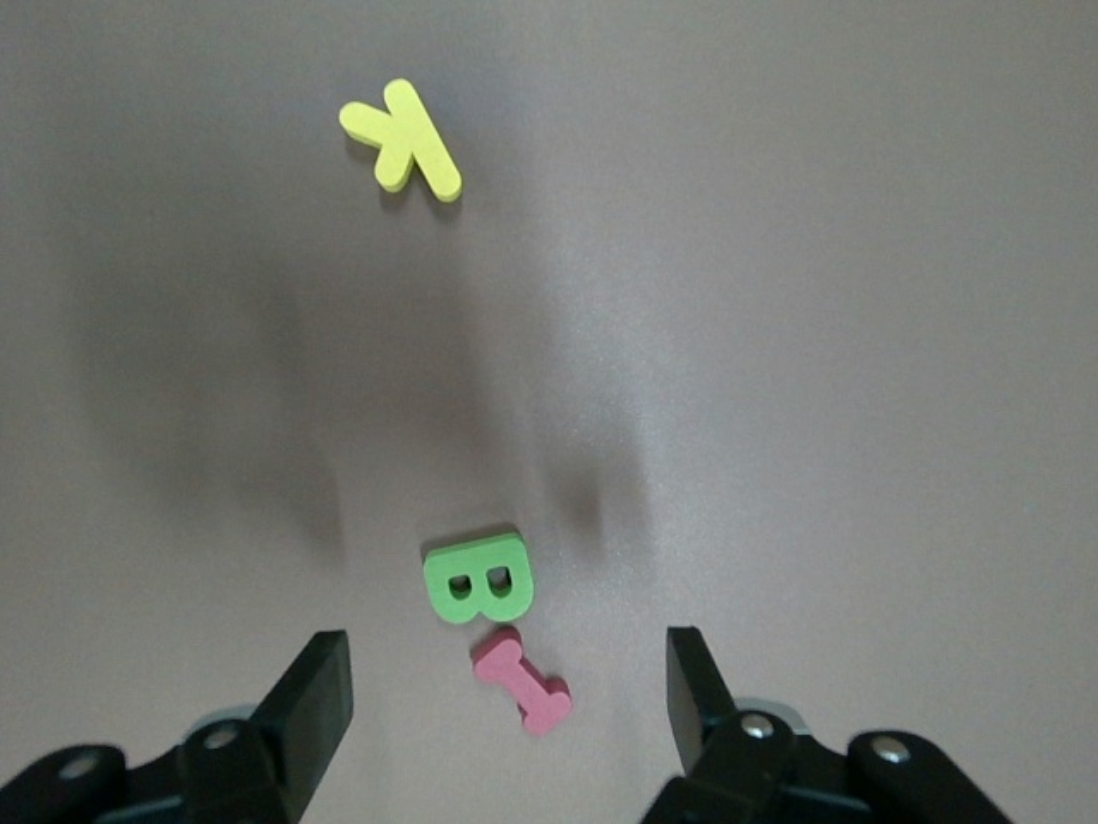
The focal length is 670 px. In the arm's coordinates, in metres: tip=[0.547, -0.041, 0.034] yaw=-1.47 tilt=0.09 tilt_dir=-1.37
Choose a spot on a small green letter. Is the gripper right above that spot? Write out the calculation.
Small green letter: at (477, 575)
Going straight down, the gripper lands at: (505, 603)
Gap right in the image ≈ -0.008 m
Gap up in the image ≈ 0.009 m
Image right, in the arm's axes = (cos(yaw), sin(yaw)) = (cos(-1.47), sin(-1.47)) = (0.101, -0.995)
Image up, in the arm's axes = (-sin(yaw), cos(yaw)) = (0.995, 0.101)
Move = gap right * image right + gap up * image up = -0.008 * (0.101, -0.995) + 0.009 * (0.995, 0.101) = (0.008, 0.009) m
Goal = tip + move = (0.547, -0.041) + (0.008, 0.009) = (0.555, -0.032) m
Length of the move = sqrt(0.008^2 + 0.009^2) = 0.012 m
Lined up (within 0.02 m)? 0.012 < 0.02, so yes
